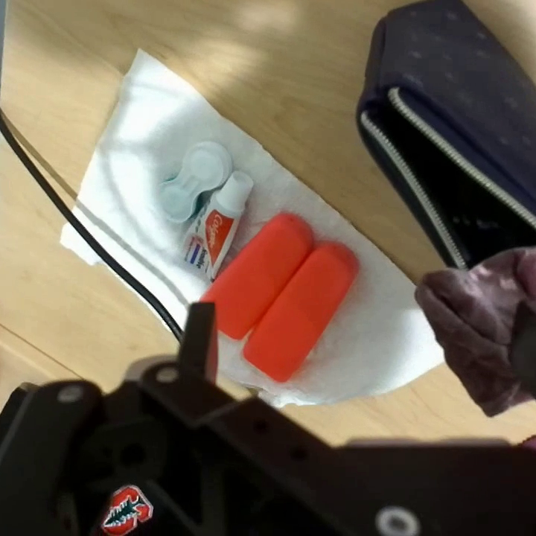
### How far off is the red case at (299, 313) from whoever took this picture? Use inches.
14.5 inches

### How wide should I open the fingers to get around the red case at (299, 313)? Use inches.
1.5 inches

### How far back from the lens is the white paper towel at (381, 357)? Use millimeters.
374 millimeters

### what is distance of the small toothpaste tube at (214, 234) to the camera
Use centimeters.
37.0 centimeters

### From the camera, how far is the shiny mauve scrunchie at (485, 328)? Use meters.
0.178 meters

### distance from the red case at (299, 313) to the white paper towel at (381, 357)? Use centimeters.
6.5 centimeters

